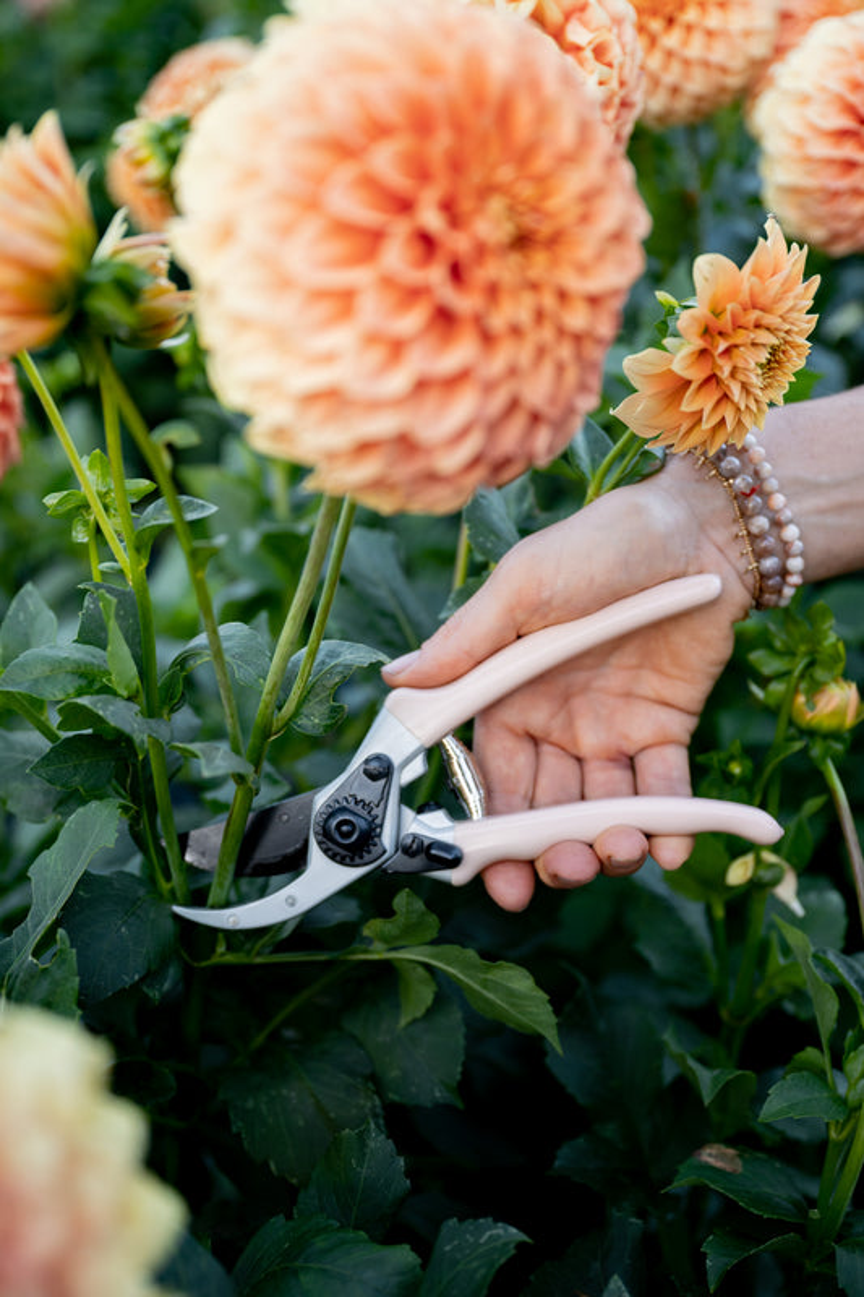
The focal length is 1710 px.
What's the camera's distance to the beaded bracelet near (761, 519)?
62.3 centimetres.

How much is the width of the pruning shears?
6.1 centimetres.

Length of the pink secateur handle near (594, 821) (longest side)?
10.3 centimetres.

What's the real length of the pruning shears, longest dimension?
20.4 centimetres.

